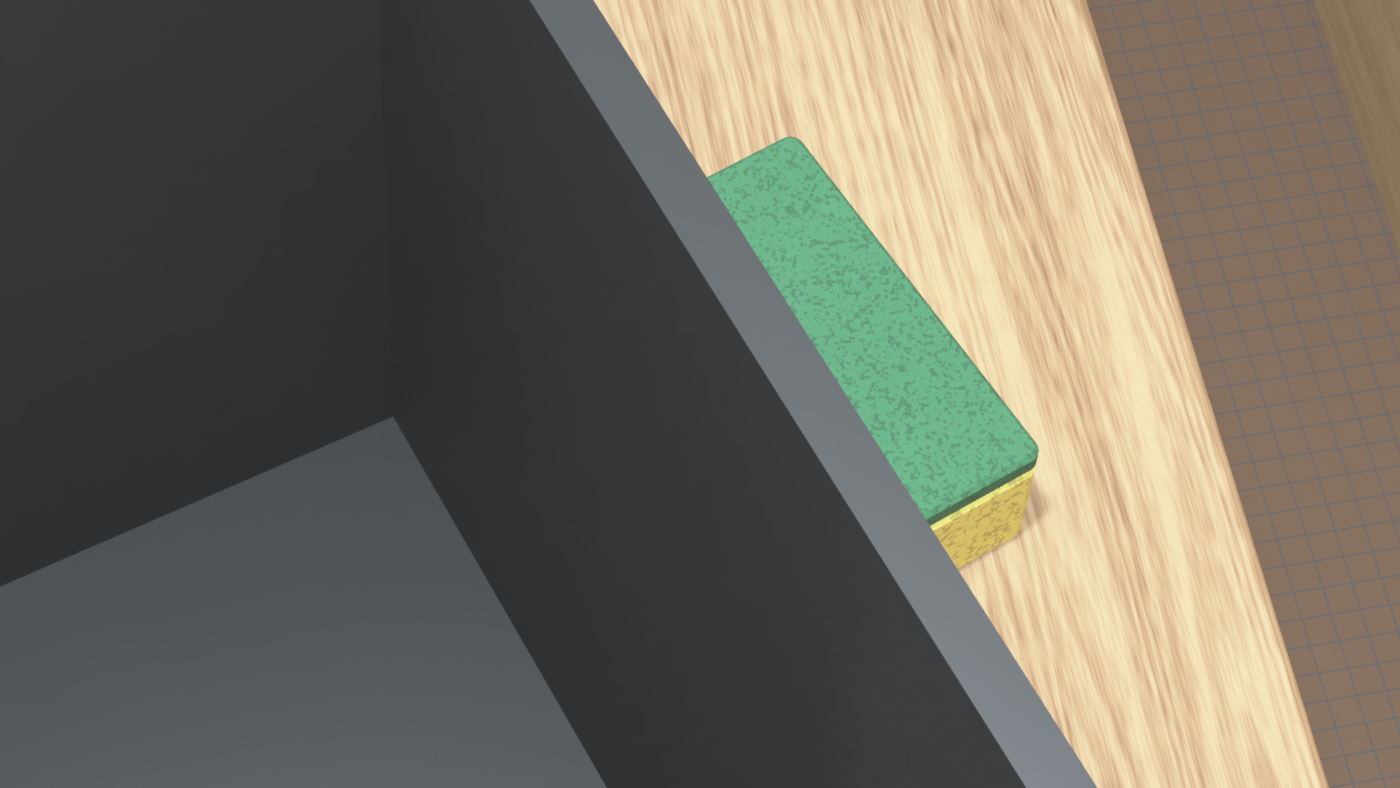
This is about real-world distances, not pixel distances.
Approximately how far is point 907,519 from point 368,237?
0.22m

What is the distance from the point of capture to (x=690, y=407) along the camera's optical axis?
653mm

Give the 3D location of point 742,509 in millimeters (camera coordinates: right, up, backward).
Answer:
(7, -18, -650)

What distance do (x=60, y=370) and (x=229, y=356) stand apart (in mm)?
40

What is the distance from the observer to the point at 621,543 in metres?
0.73

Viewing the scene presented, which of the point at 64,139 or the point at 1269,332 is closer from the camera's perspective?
the point at 64,139

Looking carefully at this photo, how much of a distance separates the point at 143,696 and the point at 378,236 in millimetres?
107

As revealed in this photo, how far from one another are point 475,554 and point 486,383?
7.5 centimetres

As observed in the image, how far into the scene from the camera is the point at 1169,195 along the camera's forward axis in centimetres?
176.5

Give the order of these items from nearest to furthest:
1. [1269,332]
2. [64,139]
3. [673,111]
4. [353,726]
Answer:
1. [64,139]
2. [353,726]
3. [673,111]
4. [1269,332]

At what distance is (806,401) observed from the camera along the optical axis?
60.8cm

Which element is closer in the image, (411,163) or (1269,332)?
(411,163)

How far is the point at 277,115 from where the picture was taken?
0.74 m

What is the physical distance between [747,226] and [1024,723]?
27.7 centimetres

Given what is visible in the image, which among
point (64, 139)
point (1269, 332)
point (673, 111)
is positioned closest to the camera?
point (64, 139)

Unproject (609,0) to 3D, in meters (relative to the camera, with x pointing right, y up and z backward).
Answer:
(-0.020, 0.089, -0.916)

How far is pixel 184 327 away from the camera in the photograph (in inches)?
30.89

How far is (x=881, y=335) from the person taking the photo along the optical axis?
833mm

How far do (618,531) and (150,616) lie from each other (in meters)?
0.14

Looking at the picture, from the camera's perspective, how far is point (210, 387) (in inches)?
31.80

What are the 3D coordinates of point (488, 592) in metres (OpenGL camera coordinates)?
(-0.043, -0.041, -0.834)

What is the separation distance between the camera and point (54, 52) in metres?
0.69

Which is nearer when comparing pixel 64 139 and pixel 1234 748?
pixel 64 139
